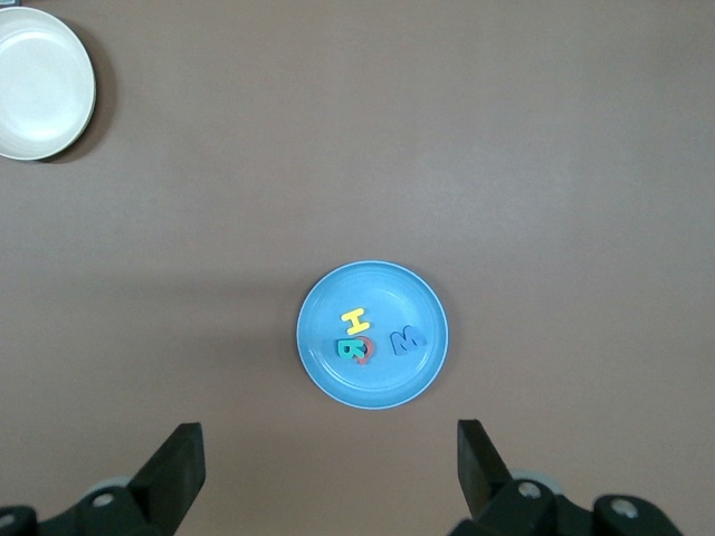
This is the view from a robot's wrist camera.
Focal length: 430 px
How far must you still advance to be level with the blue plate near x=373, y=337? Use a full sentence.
The forward distance from the fingertips along the tool axis to the blue plate is 41.0 cm.

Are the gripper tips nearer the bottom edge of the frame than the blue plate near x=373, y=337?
Yes.

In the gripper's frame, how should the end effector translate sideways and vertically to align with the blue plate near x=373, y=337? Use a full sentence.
In the end effector's frame, pointing the fingers straight at the blue plate near x=373, y=337 calls for a shift of 3.3 cm to the right and 8.0 cm down.

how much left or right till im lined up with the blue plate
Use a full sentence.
Centering the tool tip on the blue plate calls for a sideways translation of 3.3 cm to the right.

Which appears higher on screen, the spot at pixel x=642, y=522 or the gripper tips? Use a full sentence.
The gripper tips are higher in the image.

